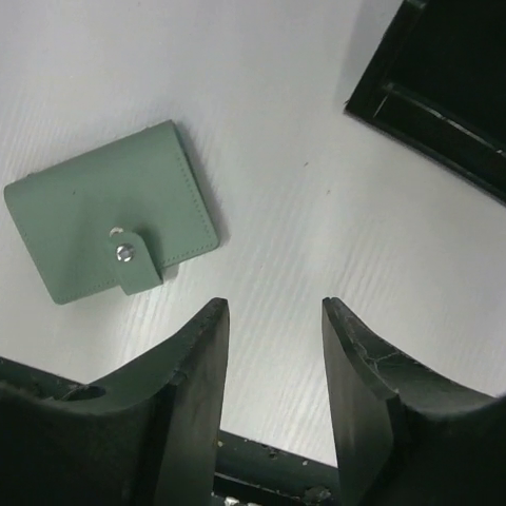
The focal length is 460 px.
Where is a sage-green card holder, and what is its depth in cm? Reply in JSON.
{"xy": [109, 211], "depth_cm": 25.4}
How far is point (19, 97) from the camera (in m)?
0.26
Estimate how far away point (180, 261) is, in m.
0.26
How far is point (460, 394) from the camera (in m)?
0.07
